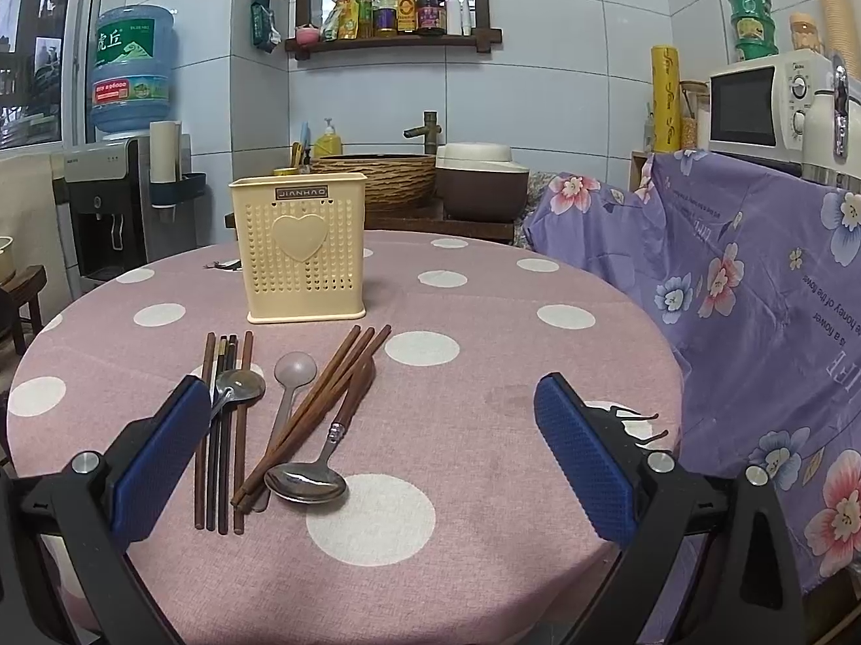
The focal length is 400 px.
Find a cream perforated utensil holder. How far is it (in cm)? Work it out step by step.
Position in the image: (303, 253)
Edge pixels: (240, 251), (362, 245)
Size in pixels = sqrt((362 - 240)^2 + (251 - 245)^2) = 122 px
Physical size ≈ 13.0 cm
Distance from the camera = focal length * physical size / size in pixels = 400 * 13.0 / 122 = 42.6 cm
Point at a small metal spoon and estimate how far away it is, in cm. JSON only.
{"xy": [238, 385], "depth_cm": 29.9}
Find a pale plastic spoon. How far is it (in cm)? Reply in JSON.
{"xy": [294, 372], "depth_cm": 32.1}
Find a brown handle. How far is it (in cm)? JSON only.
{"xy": [353, 398], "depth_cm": 29.5}
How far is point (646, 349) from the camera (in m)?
0.341
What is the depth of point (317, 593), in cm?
14.3
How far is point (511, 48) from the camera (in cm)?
119.7
